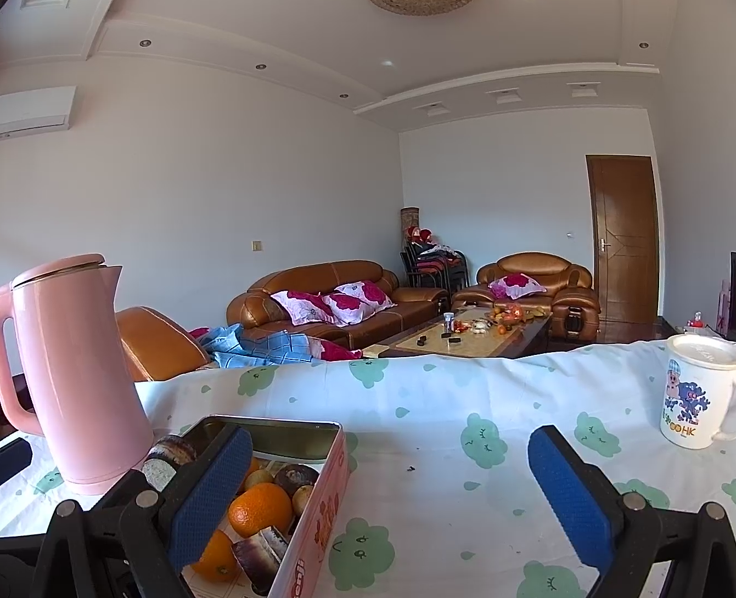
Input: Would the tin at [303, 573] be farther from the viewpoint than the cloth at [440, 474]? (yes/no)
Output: no
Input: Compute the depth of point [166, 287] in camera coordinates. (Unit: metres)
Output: 2.222 metres
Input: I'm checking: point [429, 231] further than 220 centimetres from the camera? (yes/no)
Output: yes
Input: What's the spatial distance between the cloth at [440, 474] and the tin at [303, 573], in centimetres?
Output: 15.7 centimetres
